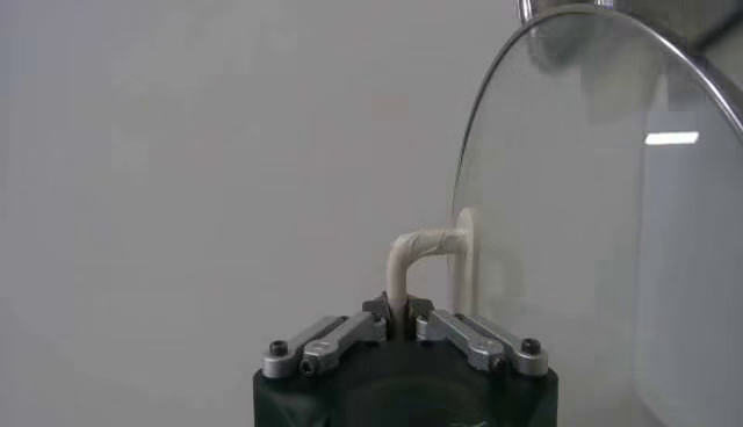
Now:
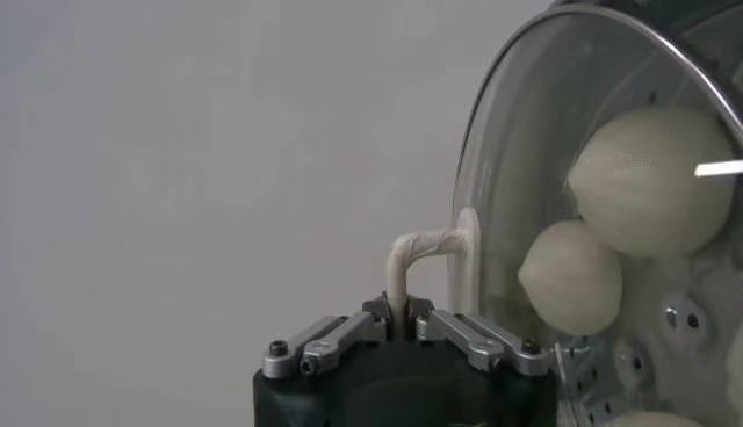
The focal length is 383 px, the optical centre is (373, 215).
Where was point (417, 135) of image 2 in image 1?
out of view
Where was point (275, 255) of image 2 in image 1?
[349, 30]
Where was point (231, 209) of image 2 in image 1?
out of view
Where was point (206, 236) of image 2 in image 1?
[290, 15]
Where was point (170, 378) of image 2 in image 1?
[266, 145]
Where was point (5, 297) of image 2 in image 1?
[141, 76]
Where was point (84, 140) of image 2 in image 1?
out of view
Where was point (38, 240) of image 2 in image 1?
[161, 26]
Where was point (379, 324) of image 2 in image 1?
on the gripper
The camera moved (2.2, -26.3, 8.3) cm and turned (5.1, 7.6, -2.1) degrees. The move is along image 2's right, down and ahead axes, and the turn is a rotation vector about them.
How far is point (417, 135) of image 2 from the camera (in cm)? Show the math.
In image 1: out of view, so can't triangulate
Estimated depth ≈ 46.6 cm
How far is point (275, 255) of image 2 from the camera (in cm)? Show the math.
In image 1: (349, 30)
Lens distortion: small
With the camera's turn undone = (349, 30) rotated by (-5.1, -7.6, 2.1) degrees = (305, 66)
Shift in y = 66 - 255 = -189 px
Pixels from centre = 66 - 215 = -149 px
Depth = (focal length × move down - pixels from centre × move ahead) / shift = (383 × (-26.3) - (-149) × 8.3) / (-189) = (-10072.9 - (-1236.7)) / (-189) = -8836.2 / (-189) = 46.8 cm
